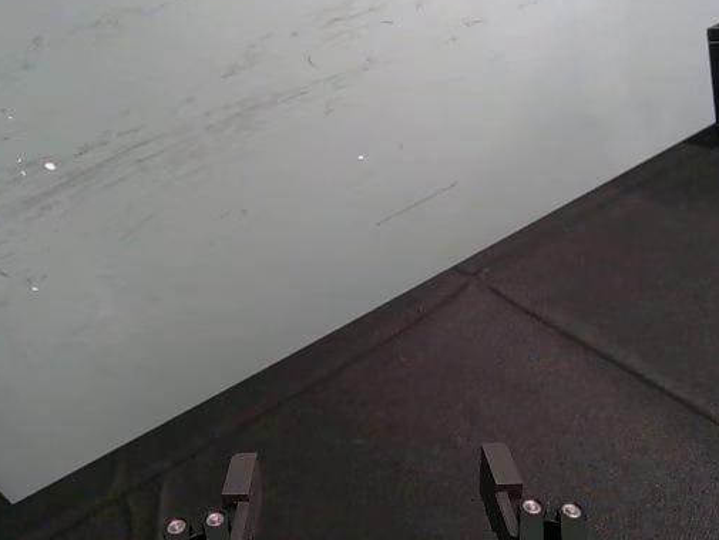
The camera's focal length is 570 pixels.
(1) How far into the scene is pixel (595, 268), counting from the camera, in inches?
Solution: 19.0in.
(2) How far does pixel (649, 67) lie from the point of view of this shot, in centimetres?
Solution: 74.5cm.
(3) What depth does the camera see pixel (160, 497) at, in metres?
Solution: 0.463m.
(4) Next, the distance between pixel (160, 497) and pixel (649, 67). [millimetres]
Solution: 768mm.
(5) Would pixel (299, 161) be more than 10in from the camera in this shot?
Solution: Yes.
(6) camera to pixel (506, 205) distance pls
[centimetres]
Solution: 74.0cm.
